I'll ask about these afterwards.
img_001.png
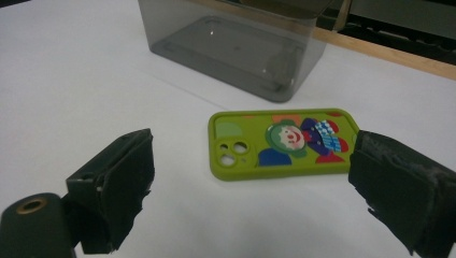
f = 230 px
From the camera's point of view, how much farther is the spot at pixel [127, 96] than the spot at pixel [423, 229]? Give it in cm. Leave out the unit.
21.2
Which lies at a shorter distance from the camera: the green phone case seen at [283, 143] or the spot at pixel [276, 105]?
green phone case seen at [283, 143]
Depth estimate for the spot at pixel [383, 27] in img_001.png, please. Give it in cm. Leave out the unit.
138.1
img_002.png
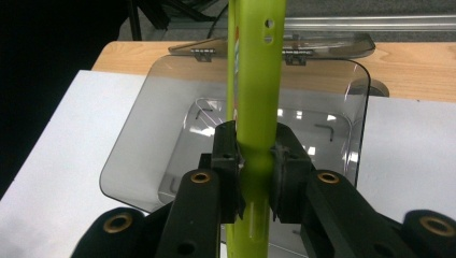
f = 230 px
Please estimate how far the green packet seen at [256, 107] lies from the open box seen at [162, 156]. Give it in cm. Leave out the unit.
27.2
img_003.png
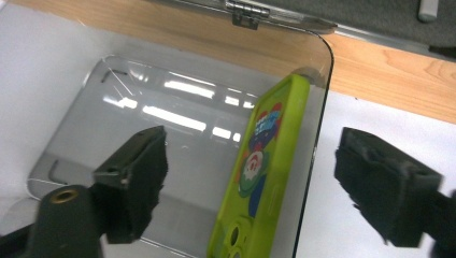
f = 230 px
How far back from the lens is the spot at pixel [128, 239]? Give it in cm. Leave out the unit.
7.0
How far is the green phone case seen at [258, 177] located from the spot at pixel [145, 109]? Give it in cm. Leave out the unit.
14.5
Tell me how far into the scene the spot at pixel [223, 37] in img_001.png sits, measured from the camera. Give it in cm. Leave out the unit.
25.4
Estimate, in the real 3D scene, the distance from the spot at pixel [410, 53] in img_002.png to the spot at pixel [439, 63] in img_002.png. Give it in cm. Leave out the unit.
3.3
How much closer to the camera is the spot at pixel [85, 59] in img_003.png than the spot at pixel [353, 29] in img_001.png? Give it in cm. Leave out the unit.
137.6
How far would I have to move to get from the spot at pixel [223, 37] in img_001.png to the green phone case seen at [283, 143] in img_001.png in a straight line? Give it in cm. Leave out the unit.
13.2
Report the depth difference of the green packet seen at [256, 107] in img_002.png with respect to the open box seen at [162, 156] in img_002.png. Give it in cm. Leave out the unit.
-24.9
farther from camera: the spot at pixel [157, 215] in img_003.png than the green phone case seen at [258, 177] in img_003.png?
yes
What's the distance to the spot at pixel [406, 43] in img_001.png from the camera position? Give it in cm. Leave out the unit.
162.6
